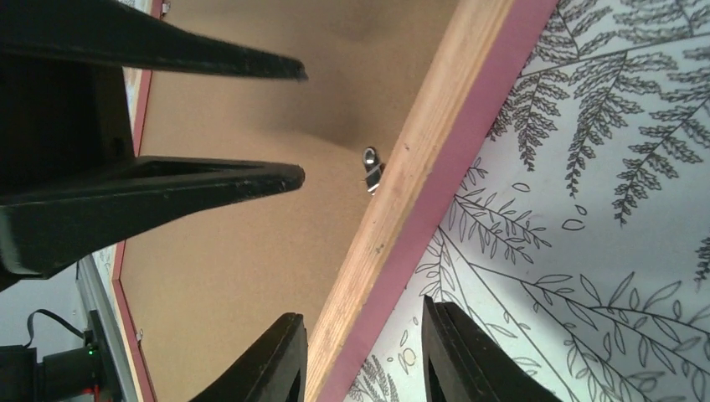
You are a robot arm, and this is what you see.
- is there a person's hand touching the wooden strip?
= no, there's no person's hand in view, just black gripper fingers near the strip.
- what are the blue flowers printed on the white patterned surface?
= the print isn't blue flowers, it's dark line drawings of leafy fronds and sprigs.
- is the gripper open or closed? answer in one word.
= open
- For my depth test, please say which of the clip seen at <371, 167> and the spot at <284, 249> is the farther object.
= spot at <284, 249>
